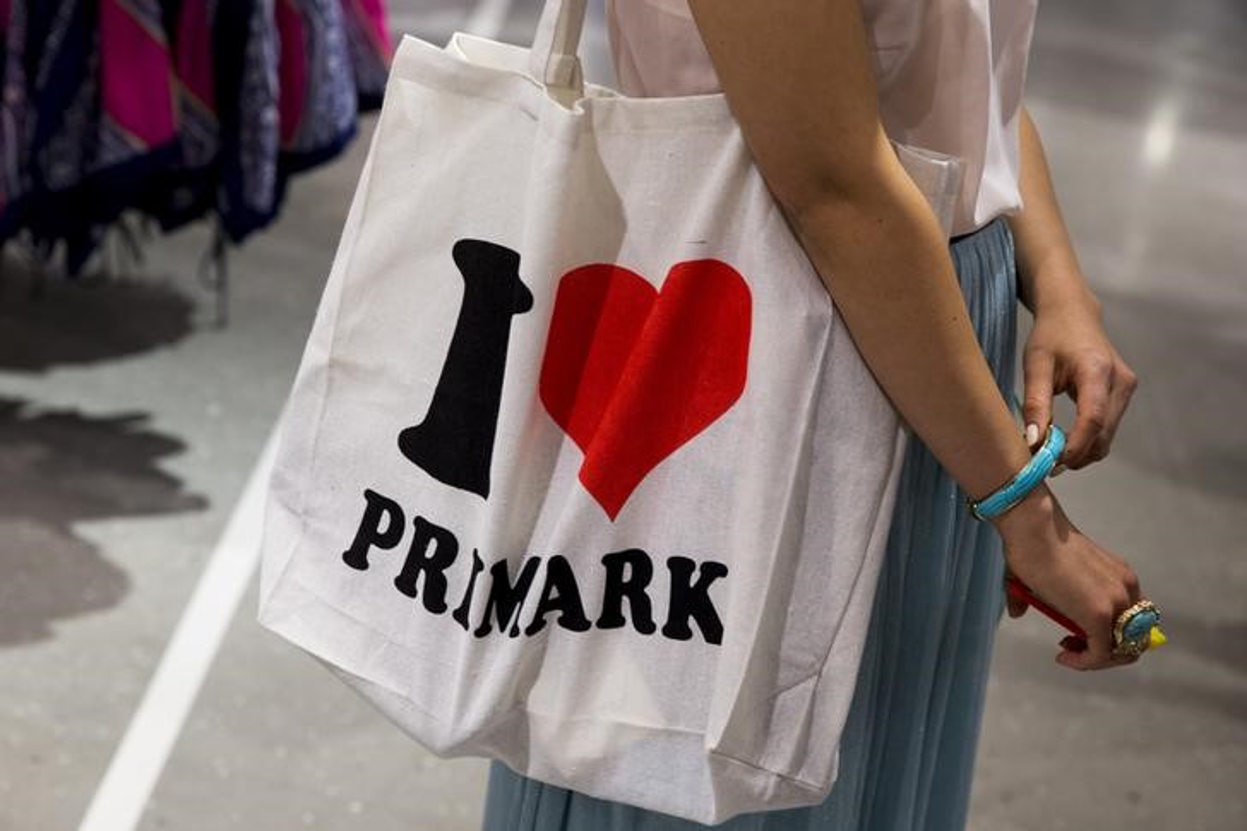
distance from camera to the spot at 454,489 (meters): 1.60
Euclidean the spot at 1035,209–the blue bracelet near 1023,478 (meters): 0.30
Euclidean distance the spot at 430,76 to the spot at 910,233 (meters): 0.28
the blue bracelet near 1023,478 range from camera (meters): 1.56
